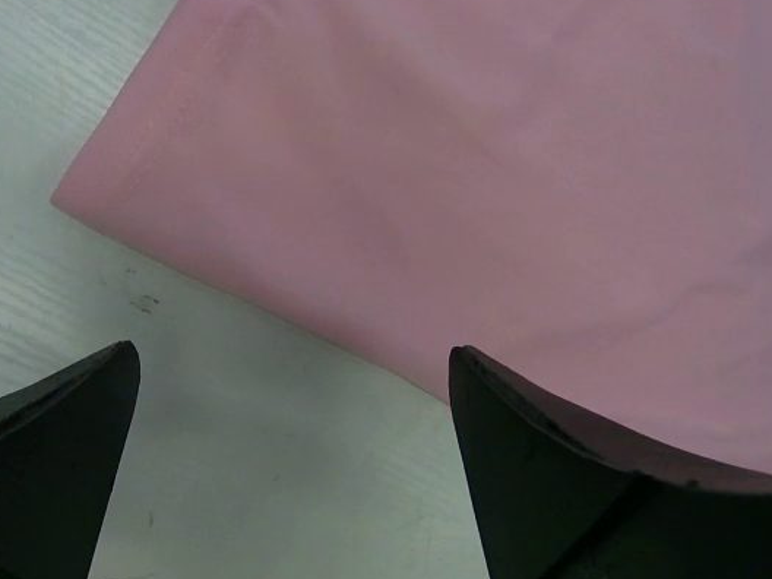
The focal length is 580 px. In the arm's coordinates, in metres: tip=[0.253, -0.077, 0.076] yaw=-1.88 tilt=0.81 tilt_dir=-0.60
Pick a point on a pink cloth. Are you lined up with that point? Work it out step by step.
Pink cloth: pixel (429, 142)
Where the gripper would land if lowered straight down: (253, 316)
Offset right in the image ≈ 0.066 m
Offset up in the image ≈ 0.064 m
Image right, in the arm's axes = (cos(yaw), sin(yaw)) = (cos(-1.88), sin(-1.88)) = (-0.304, -0.953)
Image up, in the arm's axes = (-sin(yaw), cos(yaw)) = (0.953, -0.304)
Move = offset right * image right + offset up * image up = 0.066 * (-0.304, -0.953) + 0.064 * (0.953, -0.304) = (0.041, -0.082) m
Goal = tip + move = (0.253, -0.077) + (0.041, -0.082) = (0.294, -0.159) m
Distance to move = sqrt(0.041^2 + (-0.082)^2) = 0.092 m
Lined up (within 0.02 m)? 0.092 >= 0.02, so no
